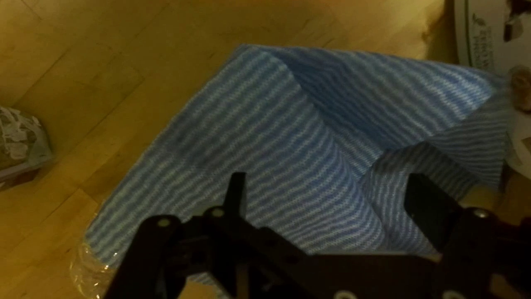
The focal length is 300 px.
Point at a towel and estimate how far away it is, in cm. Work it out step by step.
Location: (249, 133)
Edge pixels: (140, 157), (506, 144)
Span in pixels = √((506 − 140)² + (157 − 144)²) = 366 px
Real span ≈ 21.5 cm
Depth = focal length × real span ÷ span in pixels = 300 × 21.5 ÷ 366 = 17.6 cm
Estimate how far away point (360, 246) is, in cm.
20.5
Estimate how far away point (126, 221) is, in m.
0.180
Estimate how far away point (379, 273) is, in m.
0.088
